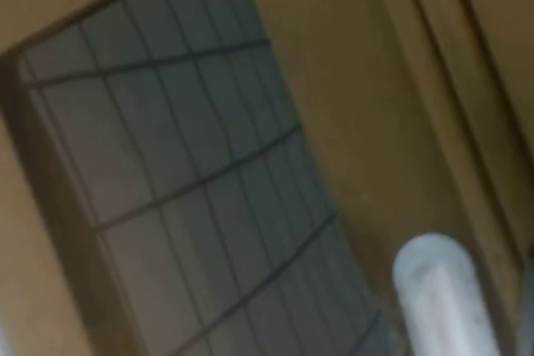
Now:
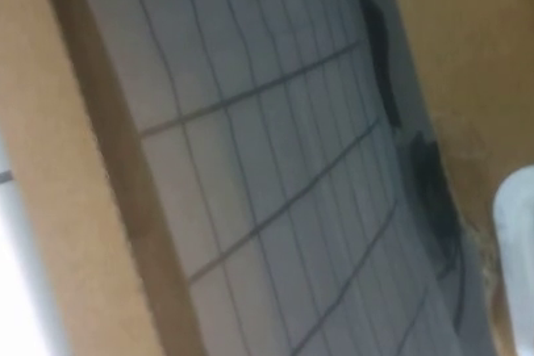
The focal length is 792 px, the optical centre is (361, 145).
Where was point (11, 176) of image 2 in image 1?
out of view
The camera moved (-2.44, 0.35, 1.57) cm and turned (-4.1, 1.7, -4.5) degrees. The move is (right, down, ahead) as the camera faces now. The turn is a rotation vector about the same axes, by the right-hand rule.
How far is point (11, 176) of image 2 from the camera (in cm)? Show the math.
Same point in image 1: out of view, so can't triangulate
Depth ≈ 19.9 cm
